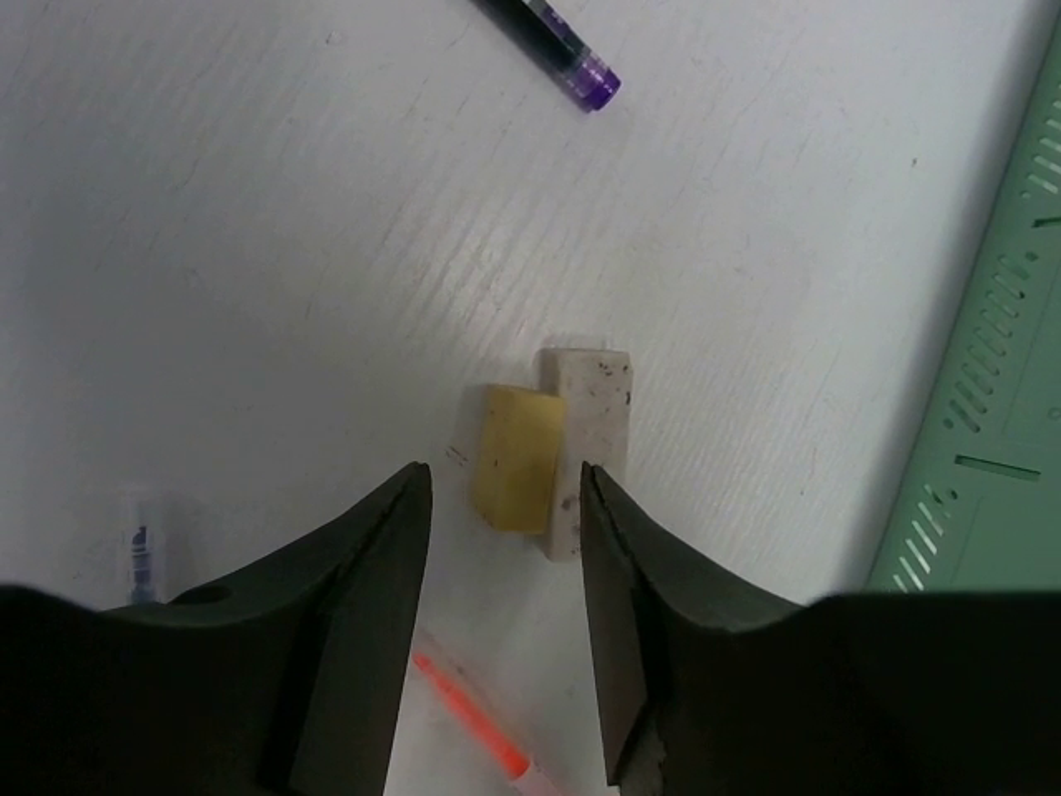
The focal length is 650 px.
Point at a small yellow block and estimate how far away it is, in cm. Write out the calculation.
Position in the image: (524, 418)
Edge pixels: (507, 529), (528, 390)
Size in the image = sqrt((528 - 507)^2 + (529 - 390)^2) = 141 px
True size: about 3.4 cm
Depth = focal length * true size / size in the image = 650 * 3.4 / 141 = 15.7 cm
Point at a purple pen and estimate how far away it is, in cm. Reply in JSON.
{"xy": [542, 32], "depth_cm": 15.3}
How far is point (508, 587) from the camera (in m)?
0.17
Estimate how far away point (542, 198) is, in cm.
16.4
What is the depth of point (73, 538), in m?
0.14
